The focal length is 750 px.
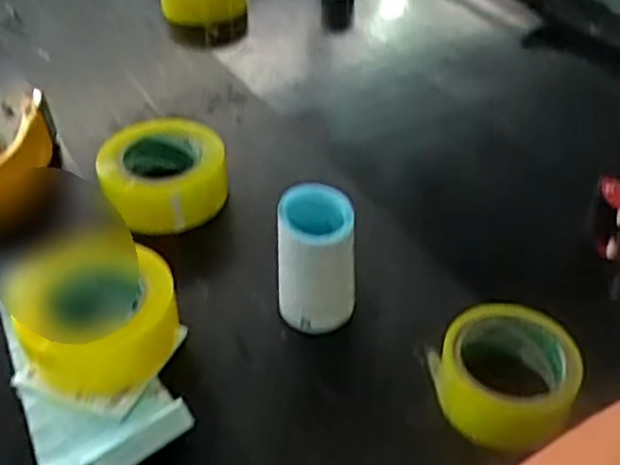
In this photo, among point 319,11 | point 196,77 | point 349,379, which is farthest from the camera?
point 319,11

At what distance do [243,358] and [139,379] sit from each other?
8.6 centimetres

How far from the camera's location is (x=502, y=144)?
1030mm

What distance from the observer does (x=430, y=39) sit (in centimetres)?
111.2

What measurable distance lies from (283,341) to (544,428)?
223 mm

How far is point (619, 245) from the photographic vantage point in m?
0.691

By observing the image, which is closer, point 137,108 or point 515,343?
point 515,343

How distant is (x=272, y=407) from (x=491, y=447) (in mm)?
167

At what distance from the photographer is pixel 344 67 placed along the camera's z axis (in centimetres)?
118.7

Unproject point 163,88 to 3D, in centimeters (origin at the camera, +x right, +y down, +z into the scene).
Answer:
(-20.6, -20.4, 106.1)

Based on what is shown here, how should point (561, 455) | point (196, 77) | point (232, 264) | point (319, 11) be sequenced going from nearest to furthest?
point (561, 455)
point (232, 264)
point (196, 77)
point (319, 11)

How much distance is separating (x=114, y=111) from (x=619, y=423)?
798 millimetres

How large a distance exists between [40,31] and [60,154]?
31.1cm

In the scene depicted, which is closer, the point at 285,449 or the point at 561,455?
the point at 561,455

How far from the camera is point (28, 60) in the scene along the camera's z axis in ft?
3.461

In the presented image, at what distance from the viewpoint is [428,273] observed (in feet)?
2.276

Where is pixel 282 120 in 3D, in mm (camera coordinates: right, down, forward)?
(-33, -132, 886)

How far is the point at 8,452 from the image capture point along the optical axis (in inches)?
21.54

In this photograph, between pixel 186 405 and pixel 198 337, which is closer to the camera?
pixel 186 405

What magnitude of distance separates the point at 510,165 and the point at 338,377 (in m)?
0.537

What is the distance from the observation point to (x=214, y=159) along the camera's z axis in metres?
0.784

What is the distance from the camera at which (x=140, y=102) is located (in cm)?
95.9

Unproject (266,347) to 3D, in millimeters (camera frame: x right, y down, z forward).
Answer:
(-37, 96, 631)
